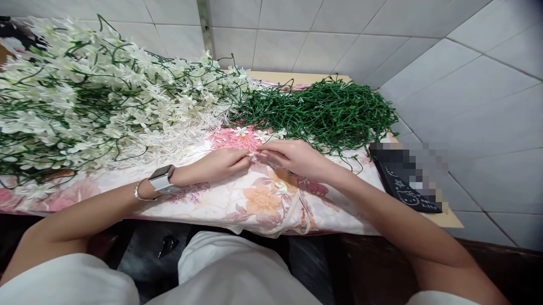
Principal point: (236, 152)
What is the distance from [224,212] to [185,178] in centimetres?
10.0

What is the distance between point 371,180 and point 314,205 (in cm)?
14.4

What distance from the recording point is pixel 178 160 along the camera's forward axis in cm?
26.7

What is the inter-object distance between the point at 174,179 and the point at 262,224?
0.174m

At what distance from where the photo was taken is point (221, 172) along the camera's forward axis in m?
0.206

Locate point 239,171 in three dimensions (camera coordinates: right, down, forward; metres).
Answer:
(0.005, 0.050, 0.263)

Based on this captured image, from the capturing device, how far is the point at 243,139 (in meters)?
0.307

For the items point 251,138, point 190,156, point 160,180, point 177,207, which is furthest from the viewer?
point 251,138

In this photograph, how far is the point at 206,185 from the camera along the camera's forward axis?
0.813ft

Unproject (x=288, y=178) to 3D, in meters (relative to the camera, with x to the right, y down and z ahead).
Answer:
(0.097, 0.065, 0.254)

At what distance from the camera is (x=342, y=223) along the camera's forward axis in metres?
0.221

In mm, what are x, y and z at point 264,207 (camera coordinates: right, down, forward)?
(45, 124, 226)

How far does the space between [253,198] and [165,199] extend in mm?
155

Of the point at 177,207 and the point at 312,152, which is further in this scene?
the point at 177,207

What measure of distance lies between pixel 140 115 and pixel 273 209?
0.312 metres

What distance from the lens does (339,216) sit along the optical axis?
22.5cm

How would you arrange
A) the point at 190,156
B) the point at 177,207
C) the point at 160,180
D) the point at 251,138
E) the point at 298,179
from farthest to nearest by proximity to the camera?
the point at 251,138
the point at 190,156
the point at 298,179
the point at 177,207
the point at 160,180

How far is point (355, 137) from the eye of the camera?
0.303m

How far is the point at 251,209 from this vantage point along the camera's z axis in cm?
22.5

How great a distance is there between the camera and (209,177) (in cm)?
20.4

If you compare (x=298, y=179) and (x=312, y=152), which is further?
(x=298, y=179)

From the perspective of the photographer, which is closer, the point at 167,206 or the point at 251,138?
the point at 167,206

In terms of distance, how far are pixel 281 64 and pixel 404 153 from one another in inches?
19.69
